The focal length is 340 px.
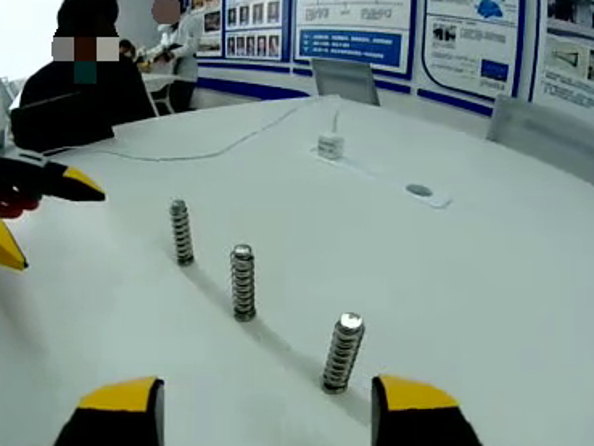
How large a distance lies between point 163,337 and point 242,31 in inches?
146.12

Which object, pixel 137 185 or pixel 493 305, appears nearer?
pixel 493 305

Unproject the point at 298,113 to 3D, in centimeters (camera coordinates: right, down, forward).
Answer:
(0.7, -30.1, 90.0)

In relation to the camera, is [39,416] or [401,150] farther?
[401,150]

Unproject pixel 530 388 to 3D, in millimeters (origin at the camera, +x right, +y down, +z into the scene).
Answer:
(169, 117, 178)

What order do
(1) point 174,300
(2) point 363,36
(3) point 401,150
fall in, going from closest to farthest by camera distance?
(1) point 174,300 < (3) point 401,150 < (2) point 363,36

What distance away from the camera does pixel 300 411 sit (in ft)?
0.568

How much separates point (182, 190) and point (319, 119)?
511 mm

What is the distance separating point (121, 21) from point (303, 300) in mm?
5038

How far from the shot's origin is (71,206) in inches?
14.43

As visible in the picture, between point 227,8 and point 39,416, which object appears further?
point 227,8

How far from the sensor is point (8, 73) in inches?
110.83

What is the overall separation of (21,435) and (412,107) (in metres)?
2.463

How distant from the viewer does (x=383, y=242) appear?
1.116ft

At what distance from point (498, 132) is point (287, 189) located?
763 millimetres

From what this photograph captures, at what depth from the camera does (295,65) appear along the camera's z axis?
112.11 inches

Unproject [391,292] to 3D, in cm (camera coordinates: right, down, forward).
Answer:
(8.0, 5.7, 27.2)

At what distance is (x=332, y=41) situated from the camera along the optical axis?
2464 mm

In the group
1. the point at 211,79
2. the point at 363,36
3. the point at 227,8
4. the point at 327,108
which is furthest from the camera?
the point at 211,79

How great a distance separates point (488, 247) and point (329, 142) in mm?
299

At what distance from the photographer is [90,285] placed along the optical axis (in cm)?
24.6

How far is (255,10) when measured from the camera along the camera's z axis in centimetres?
294.9

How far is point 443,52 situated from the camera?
6.083 feet
